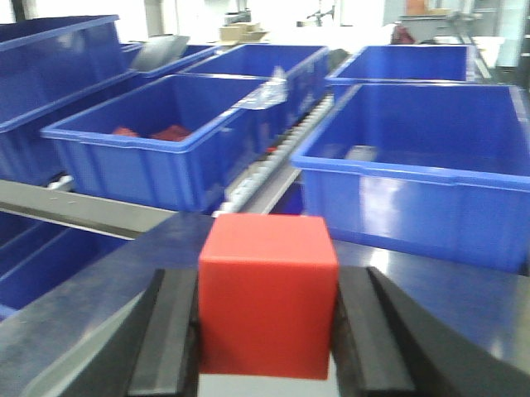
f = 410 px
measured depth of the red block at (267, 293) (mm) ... 101
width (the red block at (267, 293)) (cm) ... 3
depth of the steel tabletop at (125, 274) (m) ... 0.60
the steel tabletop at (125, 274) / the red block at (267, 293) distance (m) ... 0.55
